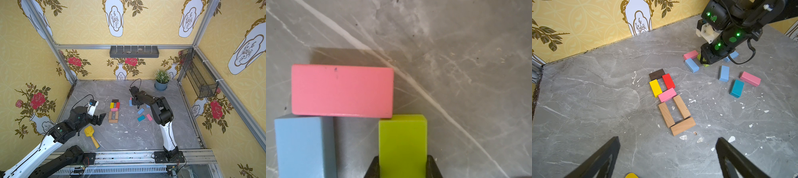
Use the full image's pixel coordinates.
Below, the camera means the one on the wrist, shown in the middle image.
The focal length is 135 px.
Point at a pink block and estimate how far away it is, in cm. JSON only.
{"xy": [342, 90], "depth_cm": 8.0}
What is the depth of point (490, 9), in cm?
9.5
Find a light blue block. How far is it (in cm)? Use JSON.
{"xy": [304, 159], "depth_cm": 8.3}
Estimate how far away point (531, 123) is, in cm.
10.0
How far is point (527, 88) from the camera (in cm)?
9.8
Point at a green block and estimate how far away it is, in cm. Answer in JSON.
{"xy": [402, 138], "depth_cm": 7.9}
